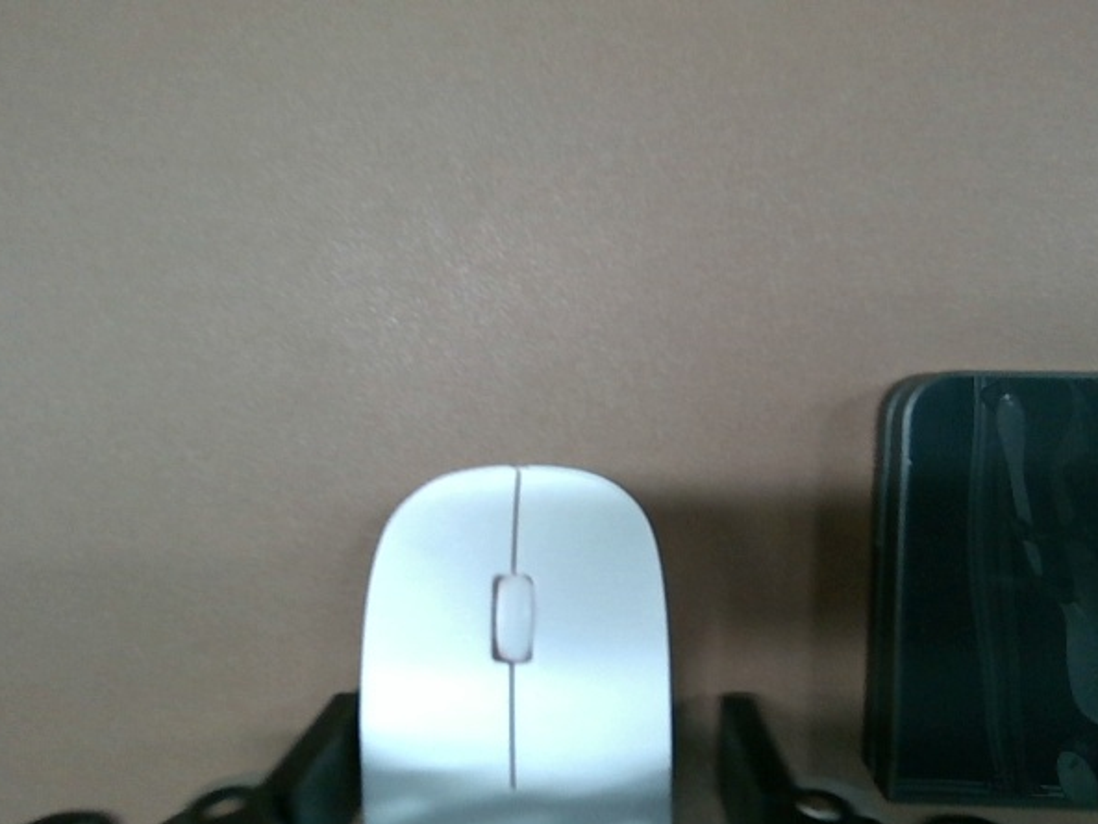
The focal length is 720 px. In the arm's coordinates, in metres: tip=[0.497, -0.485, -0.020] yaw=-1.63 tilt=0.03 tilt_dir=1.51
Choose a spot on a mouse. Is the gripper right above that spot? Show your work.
Mouse: pixel (513, 667)
Spot straight below the gripper: (544, 723)
Offset right in the picture ≈ -0.002 m
Offset up in the picture ≈ 0.025 m
Picture right, in the arm's axes = (cos(yaw), sin(yaw)) = (cos(-1.63), sin(-1.63)) = (-0.059, -0.998)
Picture up, in the arm's axes = (-sin(yaw), cos(yaw)) = (0.998, -0.059)
Move = offset right * picture right + offset up * picture up = -0.002 * (-0.059, -0.998) + 0.025 * (0.998, -0.059) = (0.025, 0.001) m
New position = tip + move = (0.497, -0.485) + (0.025, 0.001) = (0.522, -0.484) m
Length of the move = sqrt(0.025^2 + 0.001^2) = 0.025 m
Lined up (within 0.02 m)? 0.025 >= 0.02, so no
